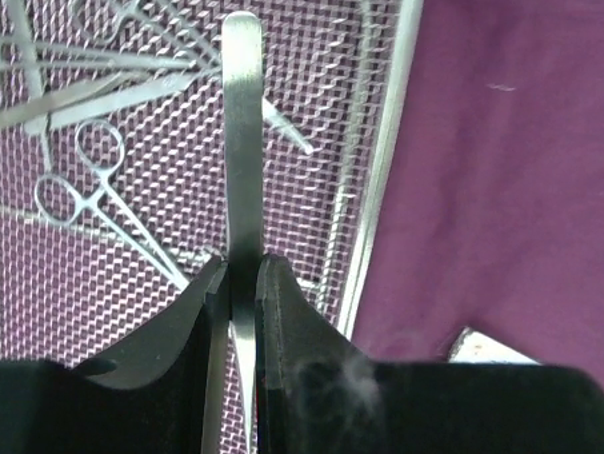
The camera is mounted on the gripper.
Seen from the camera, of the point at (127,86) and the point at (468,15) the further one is the point at (127,86).
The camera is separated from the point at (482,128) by 24.0 cm.
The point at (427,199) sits 25.5 cm from the camera.
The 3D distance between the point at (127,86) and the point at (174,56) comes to 3.1 cm.
